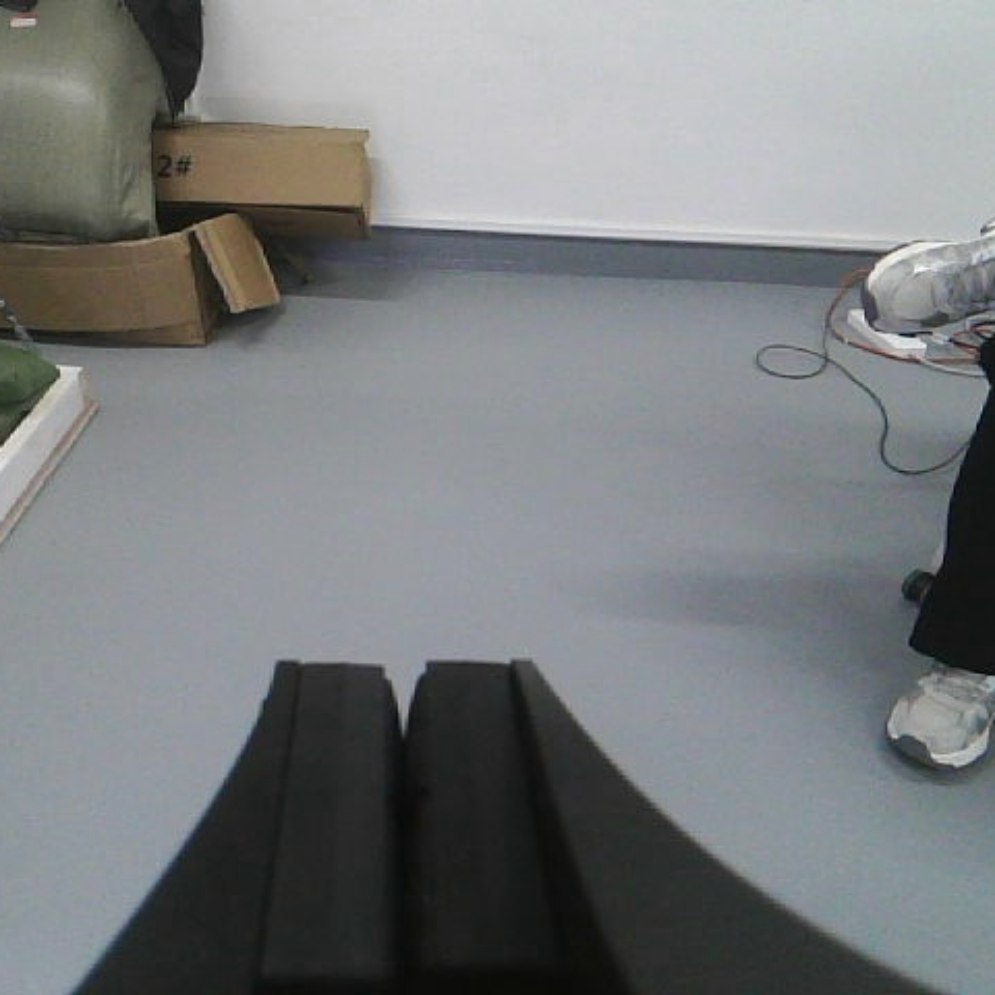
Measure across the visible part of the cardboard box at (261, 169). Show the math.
Actual size ≈ 24.8 cm
Opposite edges: (259, 230), (264, 124)
Size in the image = √((264 − 259)² + (230 − 124)²) = 106 px
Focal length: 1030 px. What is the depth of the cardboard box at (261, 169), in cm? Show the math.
Distance from the camera = focal length × actual size / size in the image = 1030 × 24.8 / 106 = 241.0 cm
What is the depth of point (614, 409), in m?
2.122
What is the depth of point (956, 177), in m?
2.508
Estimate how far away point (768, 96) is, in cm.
245.0
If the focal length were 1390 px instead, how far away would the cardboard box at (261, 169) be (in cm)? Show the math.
Distance from the camera = focal length × actual size / size in the image = 1390 × 24.8 / 106 = 325.2 cm
